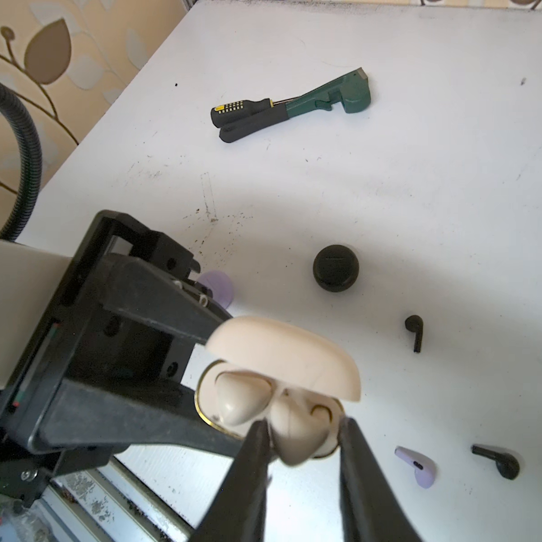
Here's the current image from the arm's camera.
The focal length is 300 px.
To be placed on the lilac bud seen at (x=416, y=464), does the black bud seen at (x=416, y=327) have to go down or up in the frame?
Down

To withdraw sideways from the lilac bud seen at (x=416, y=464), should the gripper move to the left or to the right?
Left

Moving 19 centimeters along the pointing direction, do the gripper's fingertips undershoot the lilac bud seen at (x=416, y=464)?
No

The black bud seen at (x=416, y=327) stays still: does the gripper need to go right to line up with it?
Yes

